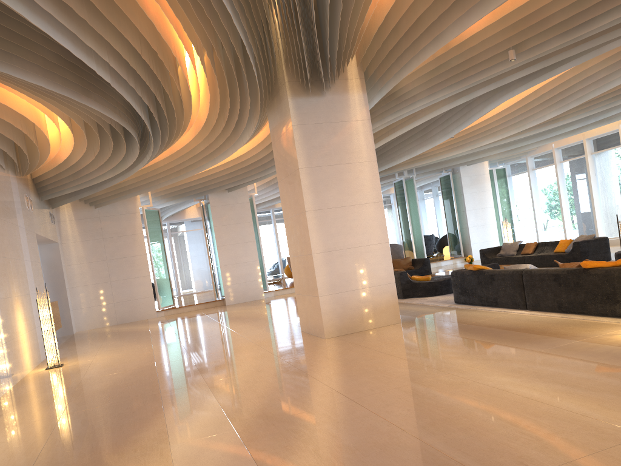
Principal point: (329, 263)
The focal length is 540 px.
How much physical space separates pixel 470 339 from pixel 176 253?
1952 cm

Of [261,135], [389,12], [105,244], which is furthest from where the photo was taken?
[105,244]

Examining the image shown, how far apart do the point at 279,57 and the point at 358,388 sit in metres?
5.03

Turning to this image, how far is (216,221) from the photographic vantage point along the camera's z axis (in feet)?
55.2

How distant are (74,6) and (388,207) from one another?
23.3 metres

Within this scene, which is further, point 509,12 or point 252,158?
point 252,158

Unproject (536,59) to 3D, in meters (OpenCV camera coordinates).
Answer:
(3.15, -3.10, 8.17)

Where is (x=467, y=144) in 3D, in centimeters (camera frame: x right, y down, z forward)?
(402, -347, 1557)

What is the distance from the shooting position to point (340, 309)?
7.91 meters

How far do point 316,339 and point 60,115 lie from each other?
526cm

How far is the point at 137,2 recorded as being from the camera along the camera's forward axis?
5.65m

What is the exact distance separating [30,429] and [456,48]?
24.0 ft

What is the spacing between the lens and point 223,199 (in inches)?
666

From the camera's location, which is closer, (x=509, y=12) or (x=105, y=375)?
(x=509, y=12)

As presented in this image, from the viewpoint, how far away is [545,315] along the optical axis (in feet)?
22.9

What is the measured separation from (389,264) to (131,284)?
10.6 m

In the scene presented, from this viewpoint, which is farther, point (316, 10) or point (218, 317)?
point (218, 317)

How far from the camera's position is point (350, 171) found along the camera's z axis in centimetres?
802

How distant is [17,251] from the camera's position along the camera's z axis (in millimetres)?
9721

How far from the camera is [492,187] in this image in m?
20.9

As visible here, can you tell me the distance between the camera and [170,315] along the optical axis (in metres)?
16.5

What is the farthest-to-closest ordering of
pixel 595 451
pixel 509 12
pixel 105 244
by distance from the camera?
1. pixel 105 244
2. pixel 509 12
3. pixel 595 451

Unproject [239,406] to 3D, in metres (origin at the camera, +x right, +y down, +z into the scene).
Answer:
(-0.82, 1.30, 4.90)
